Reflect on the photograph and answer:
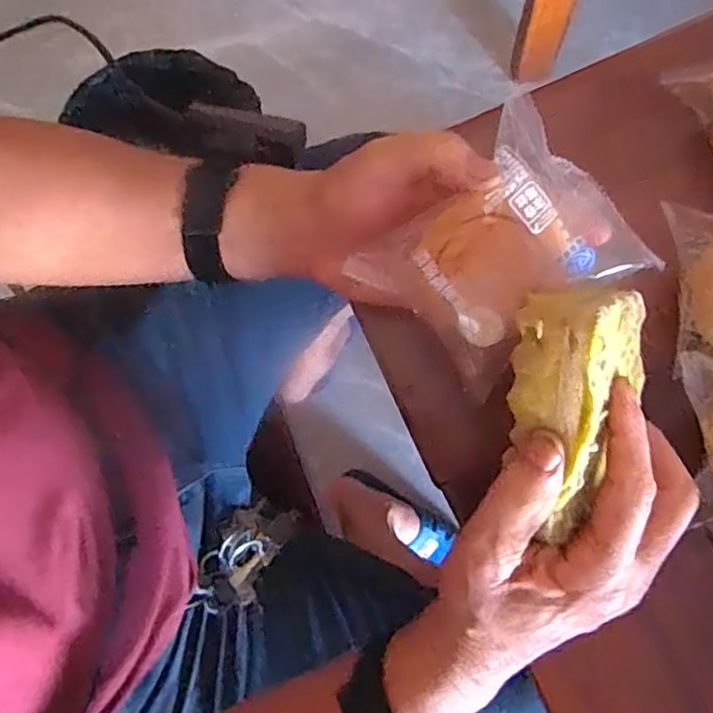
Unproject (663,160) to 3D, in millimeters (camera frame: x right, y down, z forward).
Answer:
(195, -125, 372)

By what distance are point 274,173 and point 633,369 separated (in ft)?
0.719

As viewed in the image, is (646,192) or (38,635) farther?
(646,192)

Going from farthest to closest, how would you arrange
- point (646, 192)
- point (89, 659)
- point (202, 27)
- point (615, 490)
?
point (202, 27), point (89, 659), point (646, 192), point (615, 490)

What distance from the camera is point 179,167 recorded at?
0.361 metres

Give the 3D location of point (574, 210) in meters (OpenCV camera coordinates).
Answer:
(0.105, -0.070, 0.289)

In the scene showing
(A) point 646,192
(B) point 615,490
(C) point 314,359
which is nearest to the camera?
(B) point 615,490

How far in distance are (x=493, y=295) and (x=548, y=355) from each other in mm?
42

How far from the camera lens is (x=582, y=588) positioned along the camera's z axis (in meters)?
0.270

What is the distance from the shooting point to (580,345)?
0.247 meters

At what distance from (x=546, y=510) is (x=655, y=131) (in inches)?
10.10

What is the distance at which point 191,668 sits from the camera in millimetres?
524

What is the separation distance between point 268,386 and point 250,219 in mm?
301

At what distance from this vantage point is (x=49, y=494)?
0.363 metres

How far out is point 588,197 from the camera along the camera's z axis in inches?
11.09

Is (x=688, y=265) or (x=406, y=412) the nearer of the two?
(x=688, y=265)

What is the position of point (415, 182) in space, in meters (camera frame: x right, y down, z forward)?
(0.029, -0.083, 0.294)

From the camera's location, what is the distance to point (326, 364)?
0.911m

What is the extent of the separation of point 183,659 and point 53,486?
0.229 meters

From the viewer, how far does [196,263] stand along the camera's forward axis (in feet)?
1.236

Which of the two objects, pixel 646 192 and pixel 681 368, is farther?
pixel 646 192

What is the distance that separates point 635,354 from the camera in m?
0.289

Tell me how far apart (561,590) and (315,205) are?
0.717 ft
